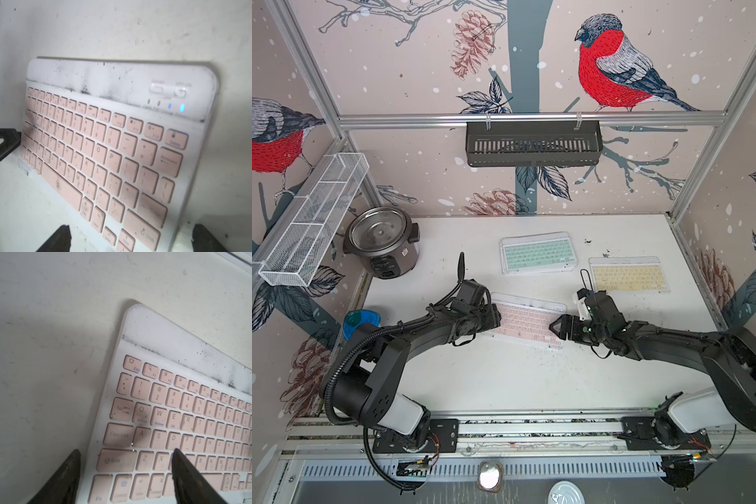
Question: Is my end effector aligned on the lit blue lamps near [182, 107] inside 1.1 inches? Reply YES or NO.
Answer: NO

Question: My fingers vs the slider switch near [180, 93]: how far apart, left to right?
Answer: right 1.2 inches

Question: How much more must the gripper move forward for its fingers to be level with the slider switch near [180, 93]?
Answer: approximately 1.6 inches

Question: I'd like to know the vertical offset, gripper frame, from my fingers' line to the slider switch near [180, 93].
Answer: up 2.7 inches

